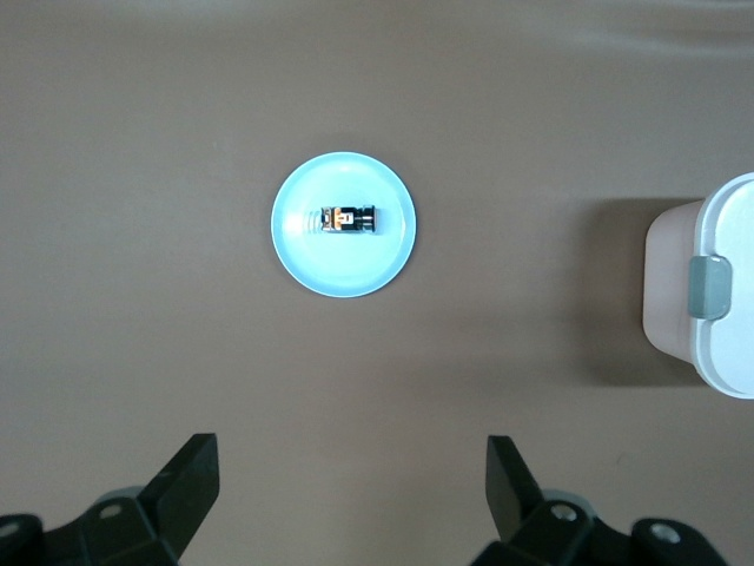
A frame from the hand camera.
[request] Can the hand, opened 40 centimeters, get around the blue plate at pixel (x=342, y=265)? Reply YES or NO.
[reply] YES.
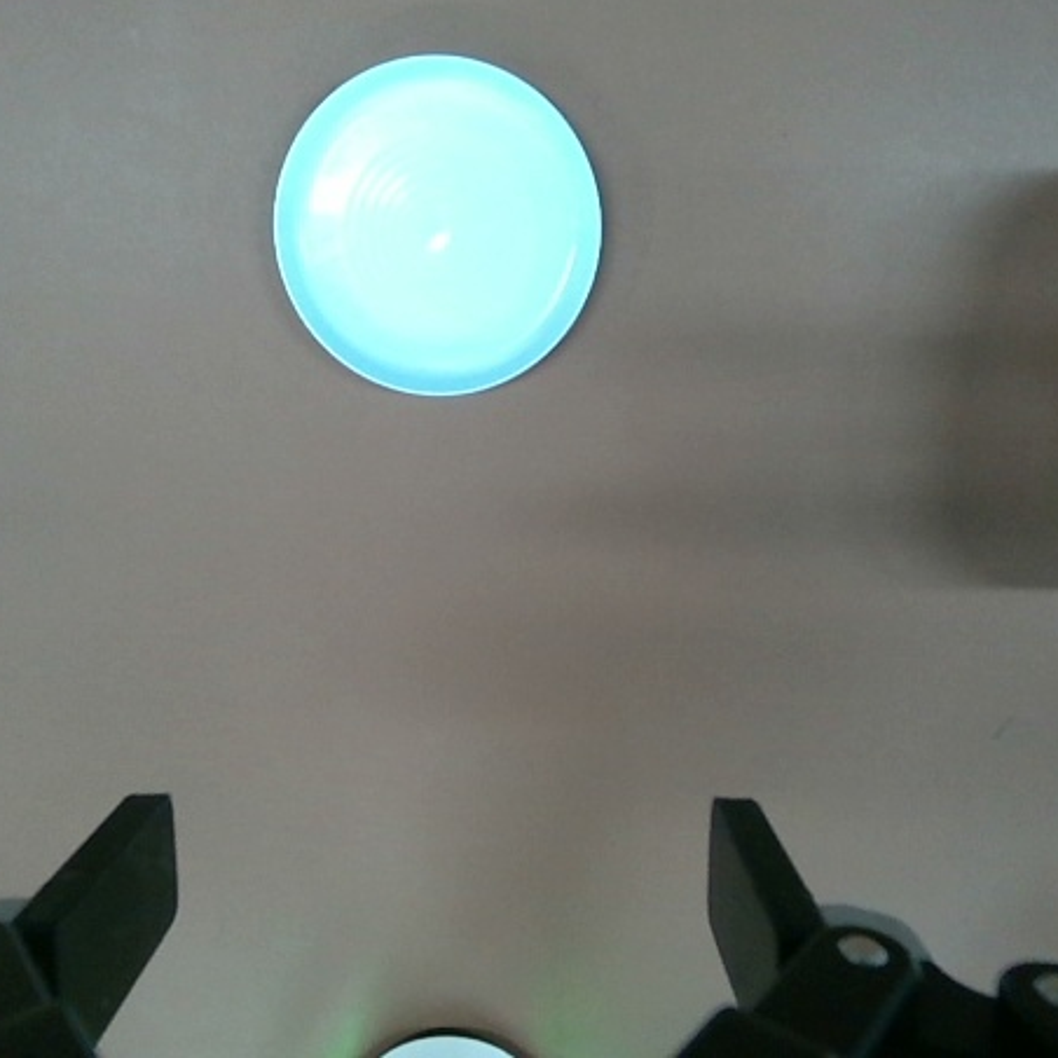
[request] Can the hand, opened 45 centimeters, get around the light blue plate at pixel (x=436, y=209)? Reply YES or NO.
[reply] YES.
